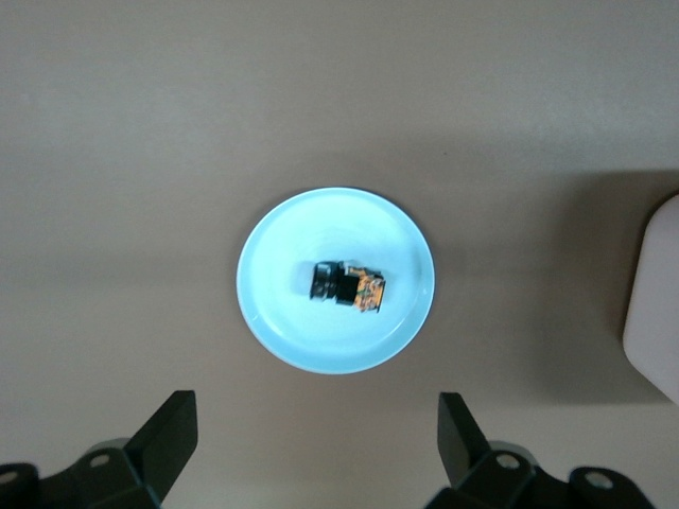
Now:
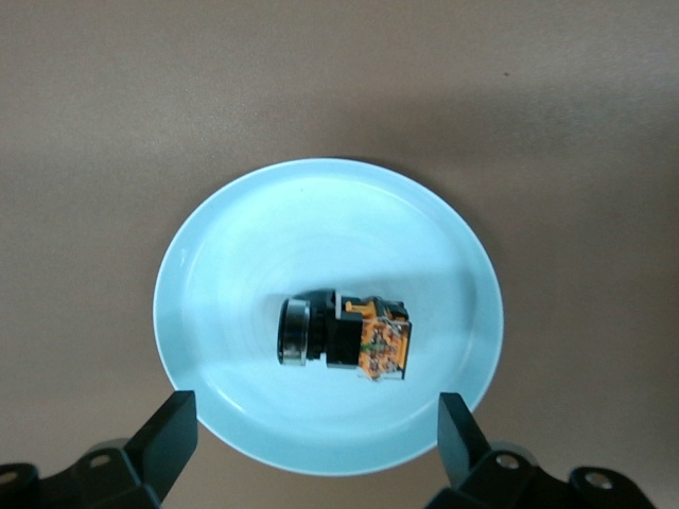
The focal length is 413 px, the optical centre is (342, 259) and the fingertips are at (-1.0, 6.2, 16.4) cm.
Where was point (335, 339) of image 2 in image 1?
[343, 286]
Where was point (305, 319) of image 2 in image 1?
[327, 275]
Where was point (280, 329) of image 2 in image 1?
[313, 279]
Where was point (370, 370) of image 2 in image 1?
[360, 306]
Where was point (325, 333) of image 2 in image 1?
[338, 283]
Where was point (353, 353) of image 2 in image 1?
[352, 295]
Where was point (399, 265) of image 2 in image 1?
[380, 249]
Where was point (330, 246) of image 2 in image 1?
[342, 236]
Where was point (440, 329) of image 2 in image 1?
[400, 287]
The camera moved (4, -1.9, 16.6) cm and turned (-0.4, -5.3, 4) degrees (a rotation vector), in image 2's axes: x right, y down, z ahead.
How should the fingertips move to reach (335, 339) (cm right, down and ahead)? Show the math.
In image 1: (343, 286)
Lens distortion: small
Without the rotation = (343, 286) rotated by (0.4, 5.3, -4) degrees = (383, 282)
Shift in y = 282 - 339 = -57 px
Pixels from centre = 282 - 259 = 23 px
Depth = (focal length * move down - pixels from centre * move ahead) / shift = (413 * (-1.9) - 23 * 16.6) / (-57) = (-784.7 - 381.8) / (-57) = -1166.5 / (-57) = 20.5 cm
Right of the camera = (x - centre x) * depth / focal length = (335 - 342) * 20.5 / 413 = -0.3 cm
Down from the camera = (y - centre y) * depth / focal length = (339 - 259) * 20.5 / 413 = 4.0 cm
Offset = (right, down, depth) - fingertips = (-0.3, 4.0, 20.5) - (-1.0, 6.2, 16.4) = (0.7, -2.2, 4.1) cm
If I closed now, would that point be between the fingertips? no
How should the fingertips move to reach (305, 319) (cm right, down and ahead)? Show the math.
In image 1: (327, 275)
Lens distortion: small
Without the rotation = (327, 275) rotated by (0.4, 5.3, -4) degrees = (366, 272)
Shift in x = 366 - 305 = 61 px
Pixels from centre = 366 - 342 = 24 px
Depth = (focal length * move right - pixels from centre * move ahead) / shift = (413 * 4 - 24 * 16.6) / 61 = (1652 - 398.4) / 61 = 1253.6 / 61 = 20.6 cm
Right of the camera = (x - centre x) * depth / focal length = (305 - 342) * 20.6 / 413 = -1.8 cm
Down from the camera = (y - centre y) * depth / focal length = (319 - 259) * 20.6 / 413 = 3.0 cm
Offset = (right, down, depth) - fingertips = (-1.8, 3.0, 20.6) - (-1.0, 6.2, 16.4) = (-0.8, -3.2, 4.2) cm
If I closed now, would that point be between the fingertips? no
